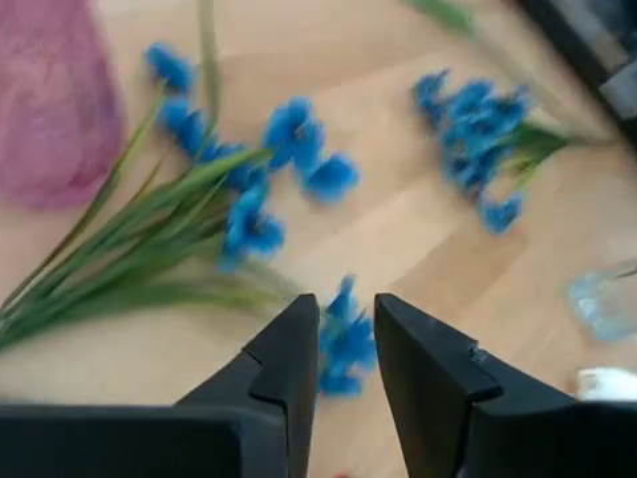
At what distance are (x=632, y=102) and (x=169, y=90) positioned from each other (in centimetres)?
55.5

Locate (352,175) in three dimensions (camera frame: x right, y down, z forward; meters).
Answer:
(0.021, -0.040, 0.276)

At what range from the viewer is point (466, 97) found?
1.111 feet

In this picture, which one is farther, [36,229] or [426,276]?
[426,276]

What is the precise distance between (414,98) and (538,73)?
0.23m

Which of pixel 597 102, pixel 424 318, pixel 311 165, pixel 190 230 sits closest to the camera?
pixel 424 318

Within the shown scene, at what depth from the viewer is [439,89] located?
0.38 m

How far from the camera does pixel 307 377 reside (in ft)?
0.27

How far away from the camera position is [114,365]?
0.19 meters

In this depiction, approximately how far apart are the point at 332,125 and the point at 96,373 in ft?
0.71

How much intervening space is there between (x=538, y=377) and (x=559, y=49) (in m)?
0.43

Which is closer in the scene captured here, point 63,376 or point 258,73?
point 63,376

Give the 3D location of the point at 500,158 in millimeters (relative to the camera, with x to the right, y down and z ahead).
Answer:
(155, -68, 372)

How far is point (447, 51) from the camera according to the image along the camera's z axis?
428mm

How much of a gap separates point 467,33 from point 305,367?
47.7cm

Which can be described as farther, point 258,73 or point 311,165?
point 258,73

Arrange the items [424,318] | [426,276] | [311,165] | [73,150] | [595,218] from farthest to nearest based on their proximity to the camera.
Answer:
[595,218] > [426,276] > [311,165] > [73,150] > [424,318]

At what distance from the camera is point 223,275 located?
0.23 meters

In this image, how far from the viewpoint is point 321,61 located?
0.33 meters

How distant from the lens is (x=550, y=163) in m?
0.43

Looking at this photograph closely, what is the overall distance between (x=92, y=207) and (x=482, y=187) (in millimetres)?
279

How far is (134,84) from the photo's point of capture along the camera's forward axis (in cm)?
24.6

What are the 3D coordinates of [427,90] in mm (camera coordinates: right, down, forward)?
(92, -125, 366)
